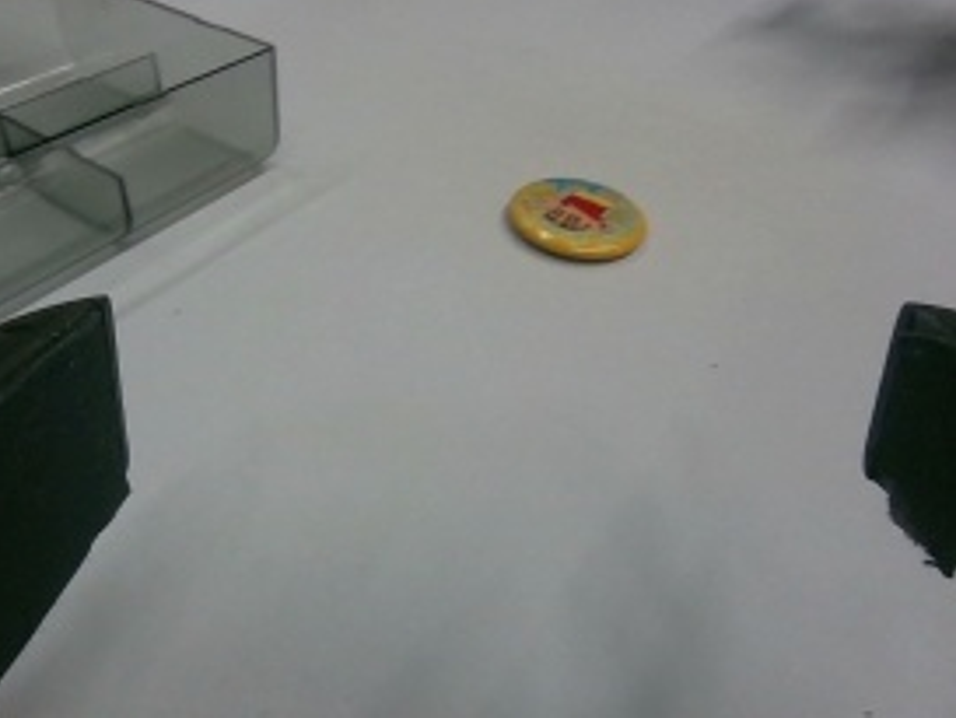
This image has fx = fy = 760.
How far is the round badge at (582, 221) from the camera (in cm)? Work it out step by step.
Real span ≈ 4.3 cm
Edge pixels: (509, 203), (642, 236)
Span in pixels = √((642 − 509)² + (236 − 203)²) = 137 px
Distance from the camera = focal length × real span / span in pixels = 760 × 4.3 / 137 = 23.9 cm
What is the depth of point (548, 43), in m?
0.360
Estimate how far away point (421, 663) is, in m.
0.141
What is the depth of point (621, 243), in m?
0.234
